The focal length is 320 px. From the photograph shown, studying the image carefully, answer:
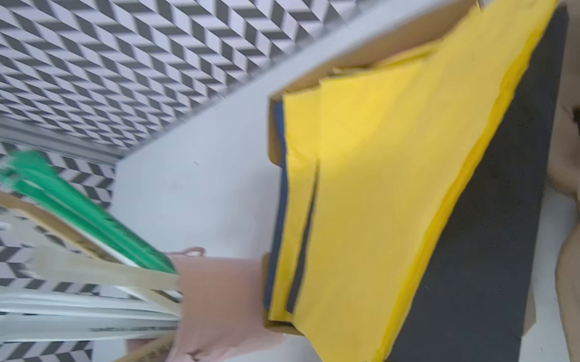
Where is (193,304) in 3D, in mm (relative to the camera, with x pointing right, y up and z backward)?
(-68, -88, -253)

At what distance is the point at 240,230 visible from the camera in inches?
16.08

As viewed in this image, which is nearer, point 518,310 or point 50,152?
point 518,310

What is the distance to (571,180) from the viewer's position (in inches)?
4.93

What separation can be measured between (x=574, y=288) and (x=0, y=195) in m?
0.32

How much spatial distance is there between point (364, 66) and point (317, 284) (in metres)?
0.17

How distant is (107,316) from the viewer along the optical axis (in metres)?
0.30

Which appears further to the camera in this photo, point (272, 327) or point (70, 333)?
point (70, 333)

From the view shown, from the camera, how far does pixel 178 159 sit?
1.861ft

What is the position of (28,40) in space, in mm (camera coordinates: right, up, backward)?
(-287, 147, -457)

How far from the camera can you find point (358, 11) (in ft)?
1.16

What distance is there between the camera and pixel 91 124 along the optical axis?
0.63m

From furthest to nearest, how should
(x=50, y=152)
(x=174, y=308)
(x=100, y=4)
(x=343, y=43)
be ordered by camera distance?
(x=50, y=152), (x=100, y=4), (x=343, y=43), (x=174, y=308)

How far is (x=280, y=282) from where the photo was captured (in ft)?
0.88

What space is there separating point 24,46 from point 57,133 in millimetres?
224

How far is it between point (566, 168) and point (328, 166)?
0.16 metres

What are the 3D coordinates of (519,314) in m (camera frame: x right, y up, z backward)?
(0.109, -0.060, -0.128)

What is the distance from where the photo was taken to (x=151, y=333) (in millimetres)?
299

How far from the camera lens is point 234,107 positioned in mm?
484

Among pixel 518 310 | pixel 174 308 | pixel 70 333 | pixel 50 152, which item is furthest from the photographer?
pixel 50 152

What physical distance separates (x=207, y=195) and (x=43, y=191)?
0.24 meters

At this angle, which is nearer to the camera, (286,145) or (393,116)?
(393,116)

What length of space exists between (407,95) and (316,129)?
0.10 meters
